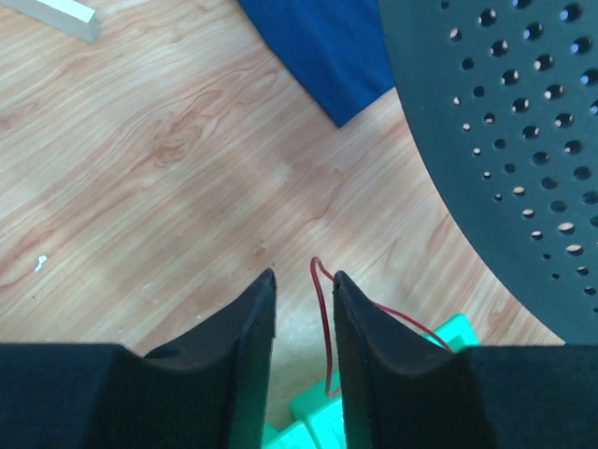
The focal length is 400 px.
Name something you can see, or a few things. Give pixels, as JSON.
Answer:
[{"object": "red-brown cable", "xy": [323, 318]}]

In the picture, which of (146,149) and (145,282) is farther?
(146,149)

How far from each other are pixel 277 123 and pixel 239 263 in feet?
0.399

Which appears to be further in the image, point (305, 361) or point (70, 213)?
point (305, 361)

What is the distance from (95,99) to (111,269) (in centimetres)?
12.5

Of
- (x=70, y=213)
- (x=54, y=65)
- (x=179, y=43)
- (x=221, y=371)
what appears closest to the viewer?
(x=221, y=371)

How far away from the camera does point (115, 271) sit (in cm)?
26.9

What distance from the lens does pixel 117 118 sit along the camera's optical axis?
29.5cm

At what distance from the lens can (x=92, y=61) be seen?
0.299 meters

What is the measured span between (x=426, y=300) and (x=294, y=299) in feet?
0.382

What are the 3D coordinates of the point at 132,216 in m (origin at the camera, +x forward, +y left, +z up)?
(0.282, 0.116, 0.006)

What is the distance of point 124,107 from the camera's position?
298mm

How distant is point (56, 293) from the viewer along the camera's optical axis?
256 millimetres

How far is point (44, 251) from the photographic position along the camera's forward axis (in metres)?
0.259

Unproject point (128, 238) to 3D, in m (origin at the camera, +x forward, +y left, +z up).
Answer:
(0.277, 0.117, -0.010)

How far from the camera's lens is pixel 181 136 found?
12.08 inches

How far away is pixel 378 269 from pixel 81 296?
0.716ft

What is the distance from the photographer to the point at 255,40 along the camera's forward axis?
0.348 meters
